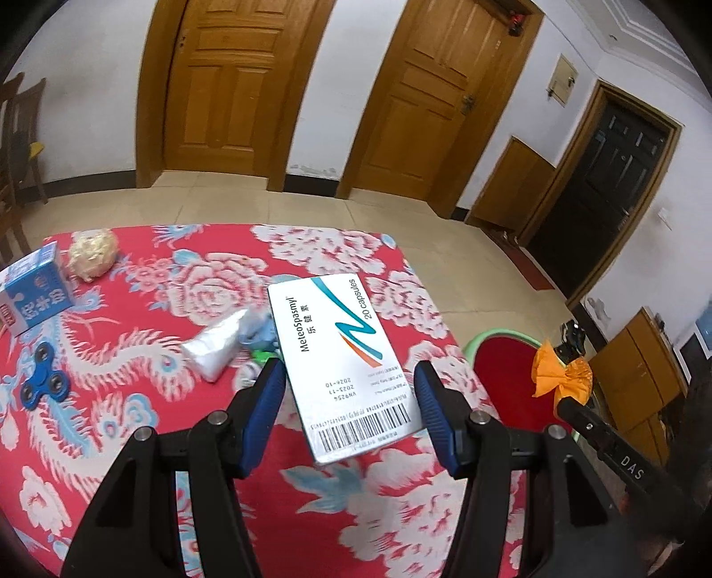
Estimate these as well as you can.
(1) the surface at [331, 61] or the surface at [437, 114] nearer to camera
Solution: the surface at [331, 61]
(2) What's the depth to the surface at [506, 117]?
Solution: about 4.8 ft
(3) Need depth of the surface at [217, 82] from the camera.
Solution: about 3.7 ft
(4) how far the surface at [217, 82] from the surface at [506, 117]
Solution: about 6.5 ft
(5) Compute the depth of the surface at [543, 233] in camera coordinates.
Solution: about 7.2 ft
